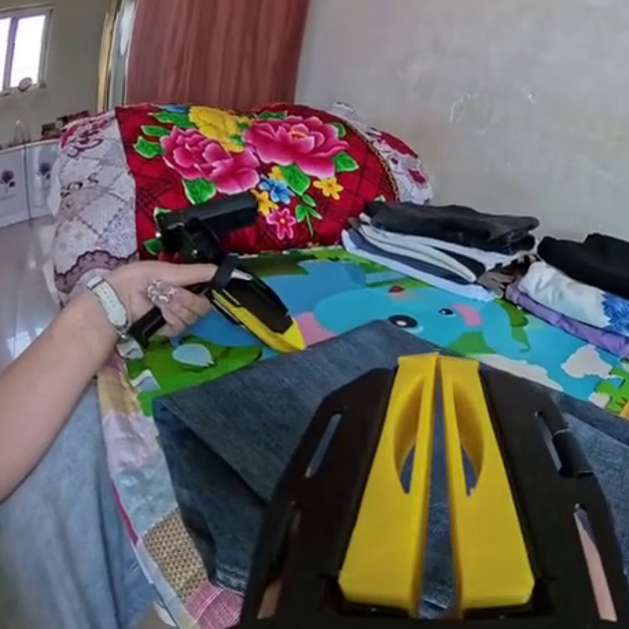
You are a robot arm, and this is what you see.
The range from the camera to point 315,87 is 72 in.
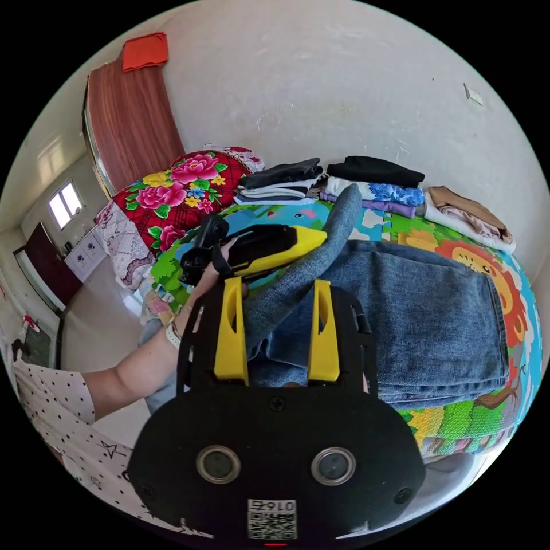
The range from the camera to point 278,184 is 29 in.
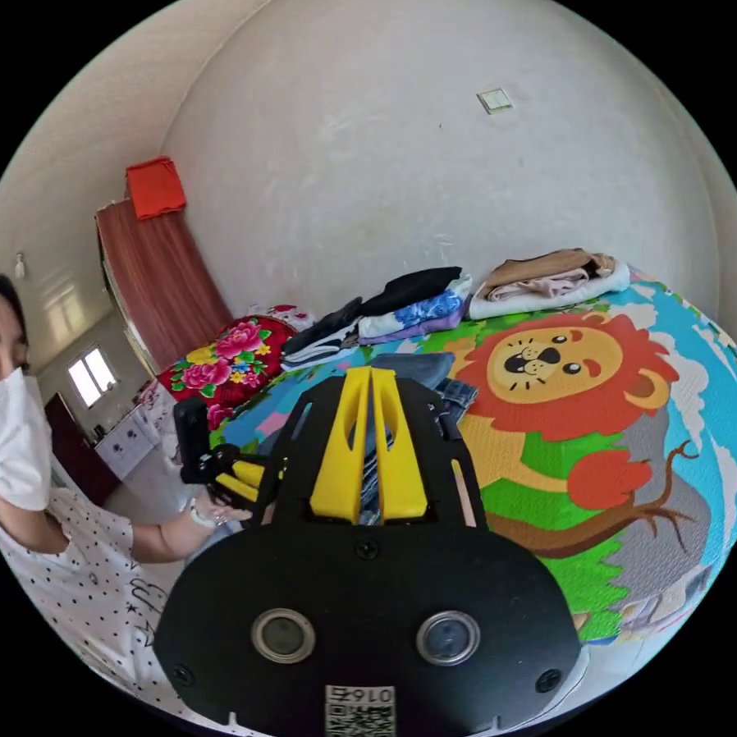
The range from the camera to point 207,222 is 60 in.
